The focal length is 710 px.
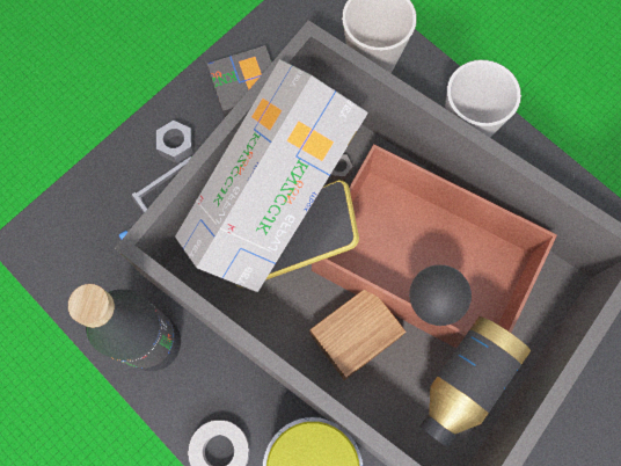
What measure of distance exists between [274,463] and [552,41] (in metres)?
1.399

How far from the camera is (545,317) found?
756mm

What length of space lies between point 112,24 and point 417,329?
1274 mm

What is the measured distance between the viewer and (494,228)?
2.504 ft

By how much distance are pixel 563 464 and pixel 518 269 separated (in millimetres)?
199

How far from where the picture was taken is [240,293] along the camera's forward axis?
0.761m

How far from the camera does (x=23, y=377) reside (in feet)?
4.835

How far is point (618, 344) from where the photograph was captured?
2.465 feet

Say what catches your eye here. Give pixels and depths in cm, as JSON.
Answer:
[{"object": "bin", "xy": [432, 232], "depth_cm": 77.8}, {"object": "bottle", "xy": [125, 327], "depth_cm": 58.0}, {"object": "box", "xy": [238, 75], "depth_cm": 81.3}]

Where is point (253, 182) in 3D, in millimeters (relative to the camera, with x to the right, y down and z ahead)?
(-51, -45, 633)

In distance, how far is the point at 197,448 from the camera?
703 millimetres

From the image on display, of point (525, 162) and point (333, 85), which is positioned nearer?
point (525, 162)

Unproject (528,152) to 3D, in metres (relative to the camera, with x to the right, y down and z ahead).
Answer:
(0.248, -0.091, 0.810)

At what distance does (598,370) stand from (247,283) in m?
0.376

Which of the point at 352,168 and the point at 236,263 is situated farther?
the point at 352,168

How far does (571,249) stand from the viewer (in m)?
0.740

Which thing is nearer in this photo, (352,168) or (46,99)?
(352,168)

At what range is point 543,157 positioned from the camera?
0.809 m
